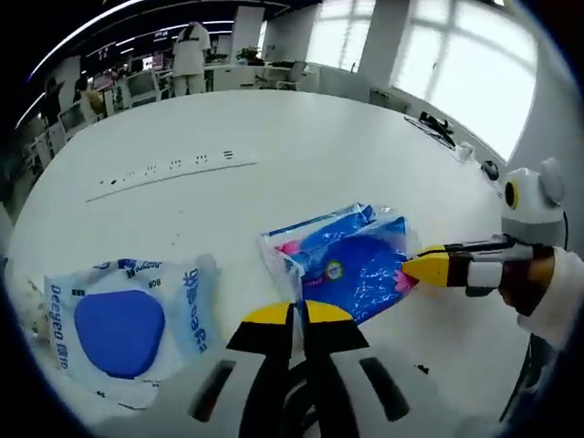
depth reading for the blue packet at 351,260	16 cm
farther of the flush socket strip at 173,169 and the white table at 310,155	the white table
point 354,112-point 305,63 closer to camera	point 354,112
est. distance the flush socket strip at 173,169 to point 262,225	17 cm
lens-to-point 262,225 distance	19 cm
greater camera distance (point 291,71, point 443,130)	point 291,71
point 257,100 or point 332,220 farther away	point 257,100
